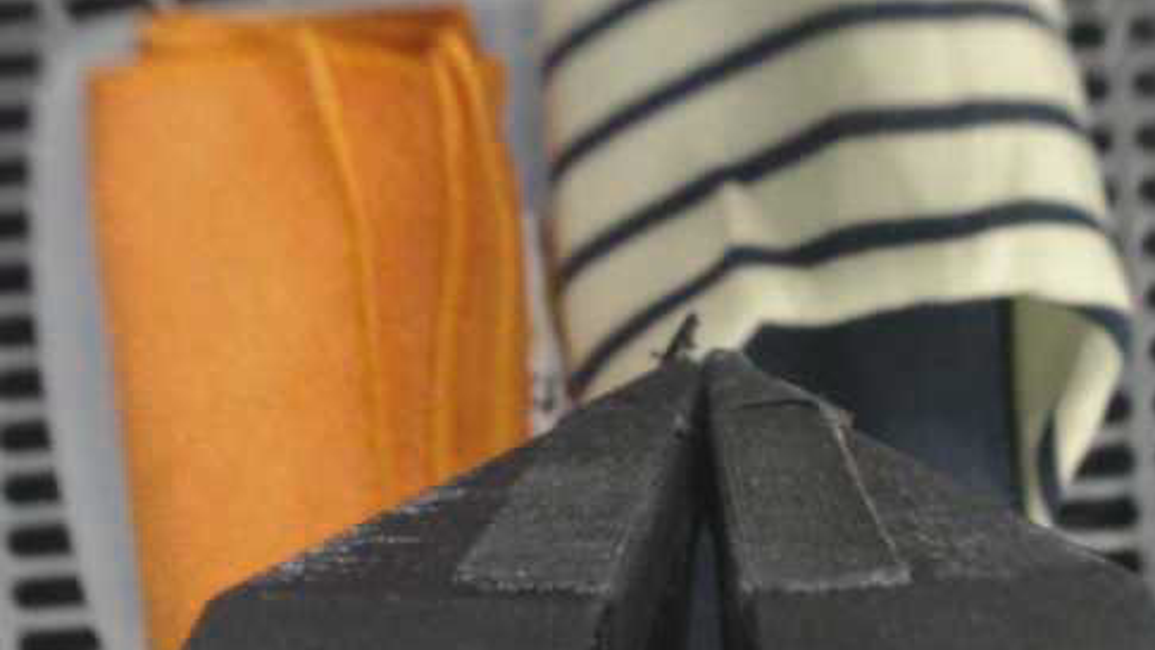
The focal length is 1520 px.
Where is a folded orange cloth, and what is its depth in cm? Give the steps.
Pixel: (286, 284)
Edge pixels: (112, 351), (525, 295)
Size in the image = sqrt((525 - 112)**2 + (351 - 295)**2) = 417 px
Physical size ~ 8.2 cm
Depth = focal length * physical size / size in the image = 1520 * 8.2 / 417 = 29.9 cm
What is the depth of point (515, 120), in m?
0.317
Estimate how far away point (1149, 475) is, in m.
0.364
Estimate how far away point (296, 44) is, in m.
0.298
